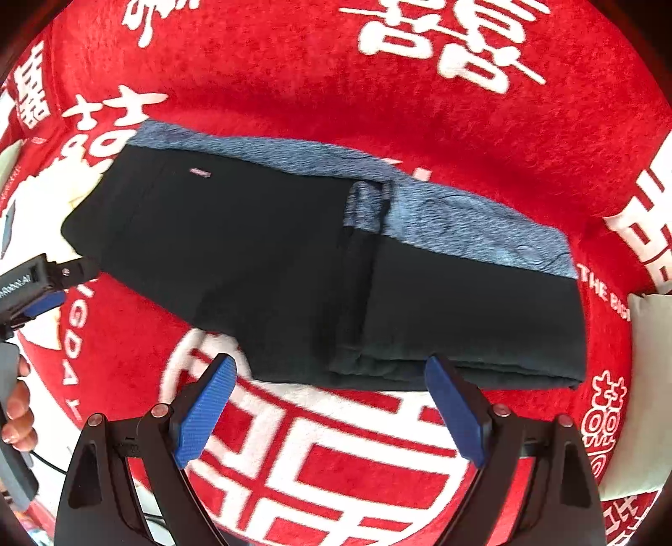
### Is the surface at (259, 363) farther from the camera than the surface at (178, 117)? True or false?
false

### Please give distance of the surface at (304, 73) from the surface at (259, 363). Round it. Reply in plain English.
The 3D distance between the surface at (304, 73) and the surface at (259, 363) comes to 10 in.

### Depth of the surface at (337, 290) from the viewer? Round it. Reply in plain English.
In camera coordinates, the surface at (337, 290) has a depth of 7 in.

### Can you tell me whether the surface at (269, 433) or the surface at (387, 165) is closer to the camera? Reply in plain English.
Between the surface at (387, 165) and the surface at (269, 433), the nearer to the camera turns out to be the surface at (269, 433).

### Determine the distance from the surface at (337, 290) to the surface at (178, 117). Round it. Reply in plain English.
Measured in 3D, the distance from the surface at (337, 290) to the surface at (178, 117) is 13 in.

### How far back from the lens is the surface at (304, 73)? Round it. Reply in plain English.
The surface at (304, 73) appears at a camera distance of 7 in.

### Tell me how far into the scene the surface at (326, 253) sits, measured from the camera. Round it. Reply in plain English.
The surface at (326, 253) sits 7 in from the camera.

